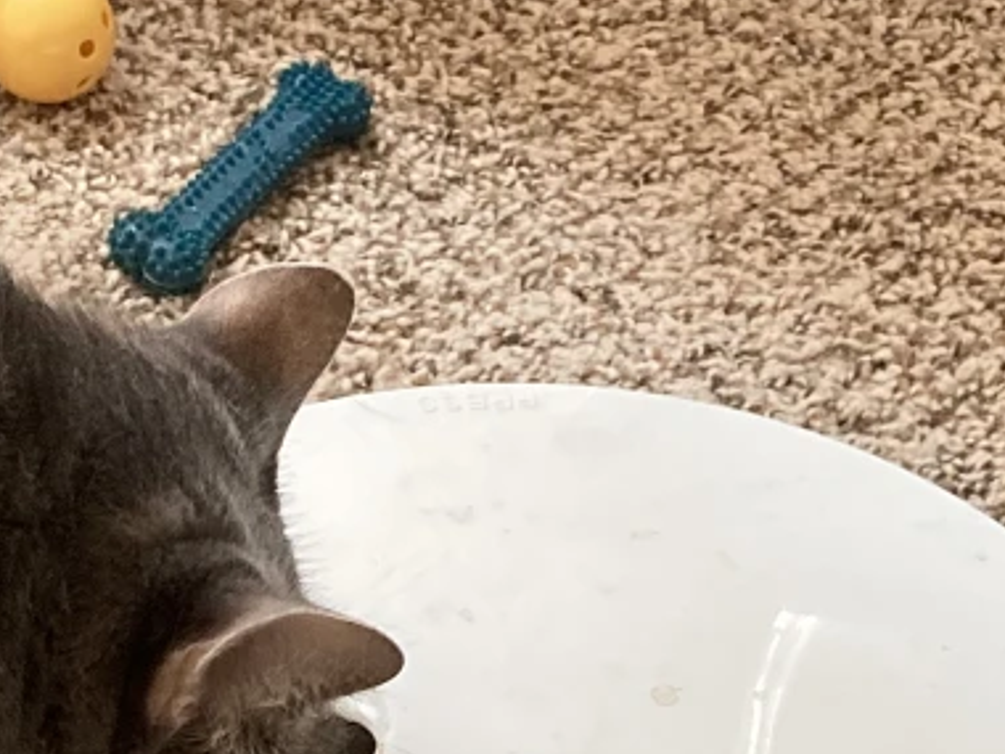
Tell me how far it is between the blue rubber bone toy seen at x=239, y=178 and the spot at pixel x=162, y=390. I get 27.1cm.
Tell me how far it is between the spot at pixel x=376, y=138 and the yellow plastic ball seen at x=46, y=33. I get 9.5cm.
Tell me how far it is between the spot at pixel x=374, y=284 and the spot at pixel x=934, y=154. I get 16.4cm.
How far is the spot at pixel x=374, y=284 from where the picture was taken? It's about 84.9cm away.
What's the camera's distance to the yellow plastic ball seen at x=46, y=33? Approximately 86.2cm.
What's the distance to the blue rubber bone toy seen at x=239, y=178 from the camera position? Estimated at 85.4cm.
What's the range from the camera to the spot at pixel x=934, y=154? 88.1cm, roughly.
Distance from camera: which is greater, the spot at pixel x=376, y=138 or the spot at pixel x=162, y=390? The spot at pixel x=376, y=138 is the farther one.
